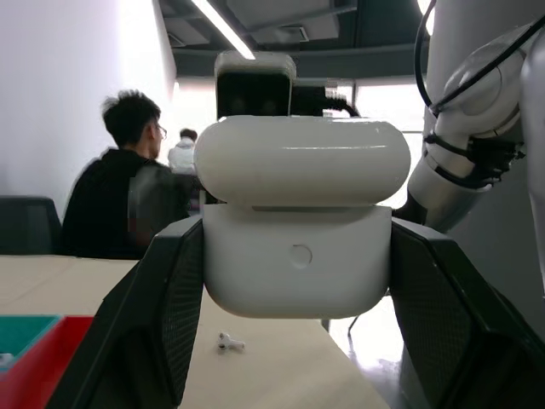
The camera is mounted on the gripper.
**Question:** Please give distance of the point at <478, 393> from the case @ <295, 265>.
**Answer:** 0.046 m

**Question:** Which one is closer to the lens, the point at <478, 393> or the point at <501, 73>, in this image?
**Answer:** the point at <478, 393>

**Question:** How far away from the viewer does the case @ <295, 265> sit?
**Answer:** 0.087 m

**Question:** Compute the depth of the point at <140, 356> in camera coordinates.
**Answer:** 0.060 m

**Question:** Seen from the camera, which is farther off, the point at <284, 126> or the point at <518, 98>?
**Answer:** the point at <518, 98>

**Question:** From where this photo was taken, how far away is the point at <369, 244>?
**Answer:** 0.088 m

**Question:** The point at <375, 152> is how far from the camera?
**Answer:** 0.077 m

